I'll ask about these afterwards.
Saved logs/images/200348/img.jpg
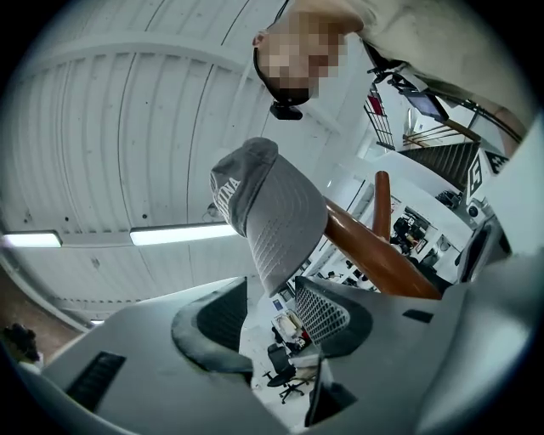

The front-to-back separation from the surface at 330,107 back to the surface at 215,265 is 0.74 m.
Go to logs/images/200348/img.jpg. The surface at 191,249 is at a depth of 1.78 m.
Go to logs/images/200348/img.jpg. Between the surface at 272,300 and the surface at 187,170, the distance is 5.38 m.
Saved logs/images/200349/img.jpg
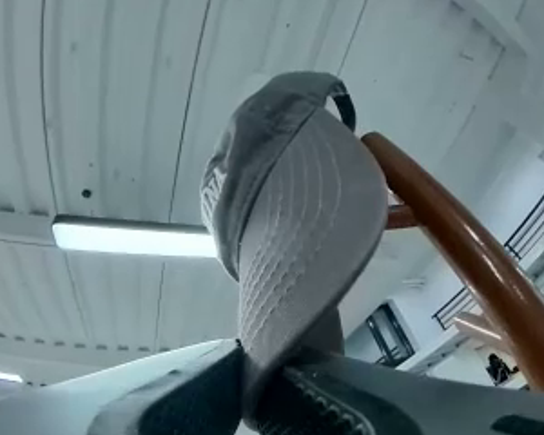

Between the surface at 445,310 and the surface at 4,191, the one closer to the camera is the surface at 4,191.
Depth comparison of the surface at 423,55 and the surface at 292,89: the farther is the surface at 423,55.
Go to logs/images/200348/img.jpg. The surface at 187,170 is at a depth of 1.19 m.
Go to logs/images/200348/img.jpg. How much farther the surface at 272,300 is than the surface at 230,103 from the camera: 3.72 m.
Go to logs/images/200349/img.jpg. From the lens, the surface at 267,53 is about 1.21 m away.
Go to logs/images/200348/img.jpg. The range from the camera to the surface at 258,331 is 3.34 m.
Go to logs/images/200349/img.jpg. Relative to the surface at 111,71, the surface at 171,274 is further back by 0.98 m.
